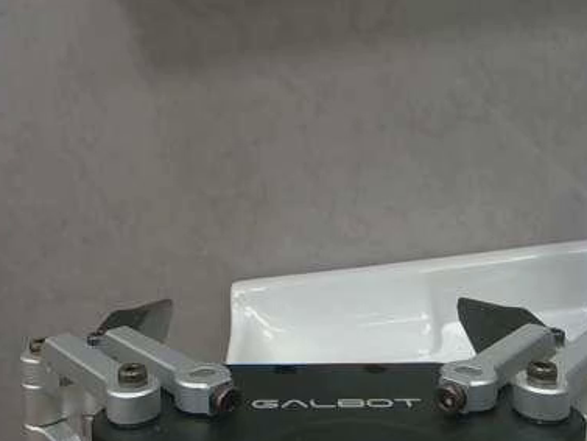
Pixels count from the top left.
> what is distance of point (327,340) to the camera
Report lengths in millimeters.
651 mm
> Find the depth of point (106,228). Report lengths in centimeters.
67.5 cm
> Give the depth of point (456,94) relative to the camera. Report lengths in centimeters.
62.1 cm
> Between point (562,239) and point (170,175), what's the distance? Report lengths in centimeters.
43.4 cm
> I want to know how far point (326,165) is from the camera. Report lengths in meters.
0.648 m
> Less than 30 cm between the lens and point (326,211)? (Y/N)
N
